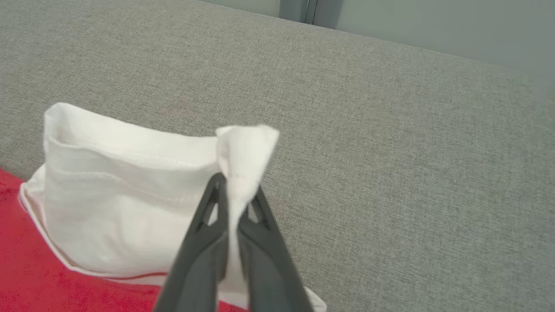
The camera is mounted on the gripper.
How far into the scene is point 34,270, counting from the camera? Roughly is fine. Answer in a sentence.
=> It's about 18 centimeters away.
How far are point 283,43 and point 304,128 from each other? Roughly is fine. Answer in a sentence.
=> The distance is about 9 centimeters.
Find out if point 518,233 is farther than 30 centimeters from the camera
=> no
